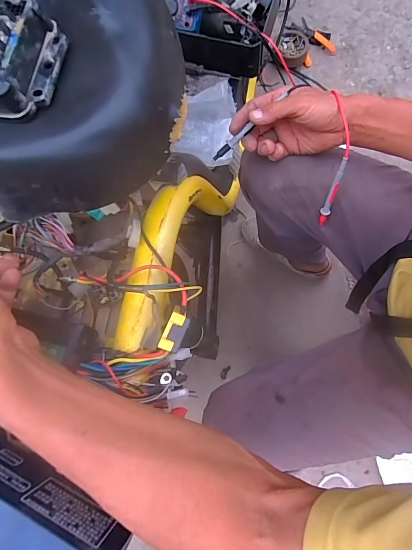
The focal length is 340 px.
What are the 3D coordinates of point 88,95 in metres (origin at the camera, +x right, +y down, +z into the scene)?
(-0.087, -0.141, 0.273)

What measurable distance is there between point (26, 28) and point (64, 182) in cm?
10.9

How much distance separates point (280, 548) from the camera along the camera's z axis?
0.804ft

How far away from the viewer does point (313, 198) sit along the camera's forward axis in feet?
1.55

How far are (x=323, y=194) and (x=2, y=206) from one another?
1.234 feet

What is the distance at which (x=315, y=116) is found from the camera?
1.271 ft

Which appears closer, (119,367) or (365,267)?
(119,367)

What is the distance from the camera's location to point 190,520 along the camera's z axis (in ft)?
0.83

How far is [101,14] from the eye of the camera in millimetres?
285

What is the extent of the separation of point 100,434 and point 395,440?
1.263ft

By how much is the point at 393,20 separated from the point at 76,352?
1.26 m

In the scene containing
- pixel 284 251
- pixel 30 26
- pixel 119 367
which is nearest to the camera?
pixel 30 26

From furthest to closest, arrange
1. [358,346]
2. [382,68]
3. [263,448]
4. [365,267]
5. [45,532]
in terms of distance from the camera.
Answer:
1. [382,68]
2. [365,267]
3. [358,346]
4. [263,448]
5. [45,532]

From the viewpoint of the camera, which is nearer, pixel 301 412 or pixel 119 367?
pixel 119 367

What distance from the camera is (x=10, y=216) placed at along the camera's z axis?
314mm

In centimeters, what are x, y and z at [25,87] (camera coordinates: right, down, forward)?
(-12.8, -13.9, 26.2)

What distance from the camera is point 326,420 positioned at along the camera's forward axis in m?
0.43

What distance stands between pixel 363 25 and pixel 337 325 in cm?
92.4

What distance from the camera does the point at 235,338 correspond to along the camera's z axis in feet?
3.05

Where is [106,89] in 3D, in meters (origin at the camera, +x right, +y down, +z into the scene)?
(-0.076, -0.151, 0.278)

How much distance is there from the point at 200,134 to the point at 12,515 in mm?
563

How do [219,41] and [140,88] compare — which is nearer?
[140,88]

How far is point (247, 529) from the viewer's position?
25.3 centimetres
